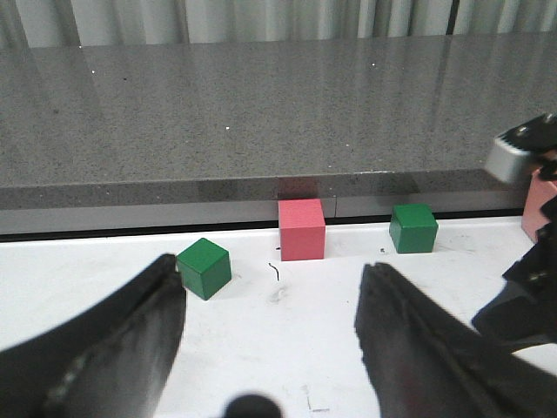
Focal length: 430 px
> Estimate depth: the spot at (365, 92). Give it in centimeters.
81.3 centimeters.
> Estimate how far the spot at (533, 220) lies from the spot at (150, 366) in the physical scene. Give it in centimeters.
62.6 centimeters.
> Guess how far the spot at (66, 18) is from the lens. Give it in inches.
42.8 inches.
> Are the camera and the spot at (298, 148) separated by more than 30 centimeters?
Yes.
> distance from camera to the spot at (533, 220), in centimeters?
59.1 centimeters.
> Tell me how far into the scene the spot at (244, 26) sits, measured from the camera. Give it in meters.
1.119 meters.
